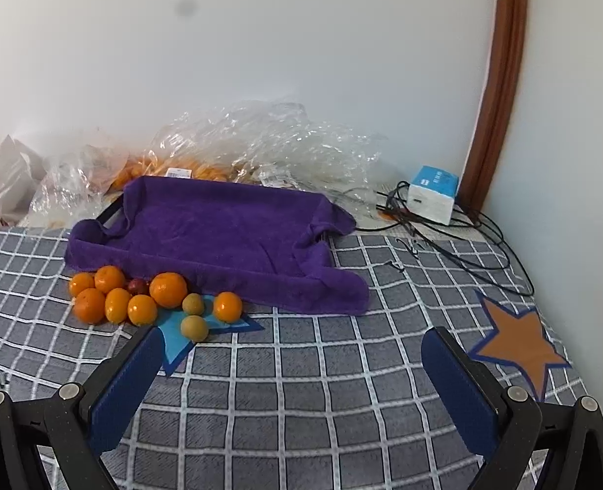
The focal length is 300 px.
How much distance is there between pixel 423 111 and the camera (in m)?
0.561

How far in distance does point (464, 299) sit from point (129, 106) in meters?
0.702

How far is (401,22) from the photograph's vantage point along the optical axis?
45.3 centimetres

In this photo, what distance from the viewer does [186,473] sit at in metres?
0.173

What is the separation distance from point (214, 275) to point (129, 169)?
1.157 feet

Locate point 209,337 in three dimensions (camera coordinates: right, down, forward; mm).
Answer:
(-92, 94, 288)

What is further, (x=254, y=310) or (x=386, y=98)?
(x=386, y=98)

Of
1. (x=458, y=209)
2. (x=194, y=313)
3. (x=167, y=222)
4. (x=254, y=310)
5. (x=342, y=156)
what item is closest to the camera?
(x=194, y=313)

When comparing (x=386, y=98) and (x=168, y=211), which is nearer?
(x=168, y=211)

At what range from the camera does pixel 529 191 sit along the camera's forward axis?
1.523ft

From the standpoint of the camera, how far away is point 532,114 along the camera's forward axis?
0.429 meters

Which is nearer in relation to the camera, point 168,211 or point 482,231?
point 168,211

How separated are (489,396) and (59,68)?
832mm

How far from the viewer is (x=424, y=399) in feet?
0.798

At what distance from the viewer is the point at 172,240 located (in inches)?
15.41

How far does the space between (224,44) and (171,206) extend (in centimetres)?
32.4

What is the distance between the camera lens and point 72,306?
0.282 m

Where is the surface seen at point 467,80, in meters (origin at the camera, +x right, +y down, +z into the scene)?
(0.363, -0.354, 0.517)

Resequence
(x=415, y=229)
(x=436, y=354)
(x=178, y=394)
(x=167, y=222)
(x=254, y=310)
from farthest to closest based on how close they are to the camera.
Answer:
(x=415, y=229) → (x=167, y=222) → (x=254, y=310) → (x=178, y=394) → (x=436, y=354)

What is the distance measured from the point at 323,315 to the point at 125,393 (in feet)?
0.879

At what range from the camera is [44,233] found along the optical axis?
0.355 m

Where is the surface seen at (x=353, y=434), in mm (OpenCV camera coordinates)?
(44, 159, 217)

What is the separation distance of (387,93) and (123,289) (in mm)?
570
